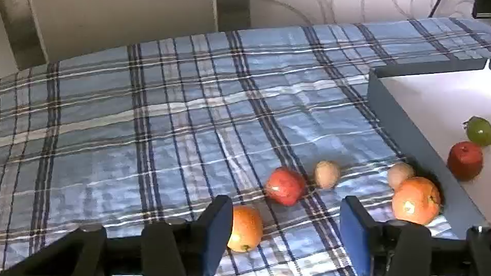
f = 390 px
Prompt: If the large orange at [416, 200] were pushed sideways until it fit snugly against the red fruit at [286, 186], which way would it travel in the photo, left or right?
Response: left

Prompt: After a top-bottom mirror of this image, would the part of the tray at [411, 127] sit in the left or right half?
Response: right

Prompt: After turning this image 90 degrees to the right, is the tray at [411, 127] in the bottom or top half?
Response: bottom

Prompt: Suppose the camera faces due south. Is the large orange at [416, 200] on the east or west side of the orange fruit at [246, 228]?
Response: west

